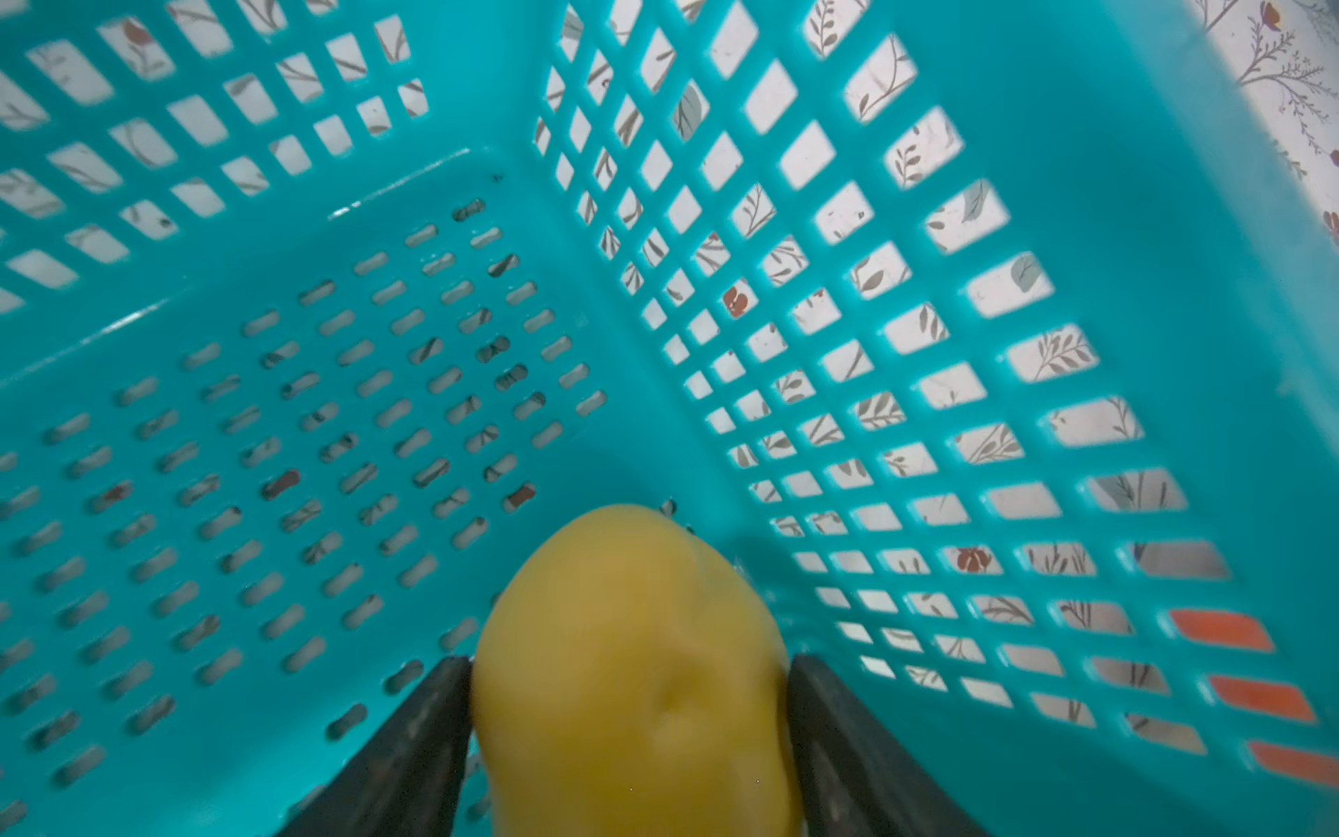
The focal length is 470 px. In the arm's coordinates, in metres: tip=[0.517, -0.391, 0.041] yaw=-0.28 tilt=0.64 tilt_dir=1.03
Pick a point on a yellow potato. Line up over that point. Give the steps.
Yellow potato: at (622, 579)
Spot straight below the gripper: (625, 684)
Offset right in the image ≈ -0.003 m
Offset up in the image ≈ 0.023 m
Image right, in the arm's axes = (cos(yaw), sin(yaw)) = (cos(-0.28), sin(-0.28)) = (0.961, -0.276)
Image up, in the arm's axes = (-sin(yaw), cos(yaw)) = (0.276, 0.961)
Move = offset right × image right + offset up × image up = -0.003 × (0.961, -0.276) + 0.023 × (0.276, 0.961) = (0.003, 0.023) m
Goal = tip + move = (0.517, -0.391) + (0.003, 0.023) = (0.520, -0.368) m
Distance to move = √(0.003² + 0.023²) = 0.023 m
Already lined up (within 0.02 m)? 0.023 ≥ 0.02, so no
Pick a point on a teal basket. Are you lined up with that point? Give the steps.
Teal basket: at (1086, 217)
Spot straight below the gripper: (625, 684)
Offset right in the image ≈ 0.044 m
Offset up in the image ≈ 0.066 m
Image right, in the arm's axes = (cos(yaw), sin(yaw)) = (cos(-0.28), sin(-0.28)) = (0.961, -0.276)
Image up, in the arm's axes = (-sin(yaw), cos(yaw)) = (0.276, 0.961)
Move = offset right × image right + offset up × image up = 0.044 × (0.961, -0.276) + 0.066 × (0.276, 0.961) = (0.060, 0.051) m
Goal = tip + move = (0.517, -0.391) + (0.060, 0.051) = (0.577, -0.340) m
Distance to move = √(0.060² + 0.051²) = 0.079 m
Lined up (within 0.02 m)? 0.079 ≥ 0.02, so no
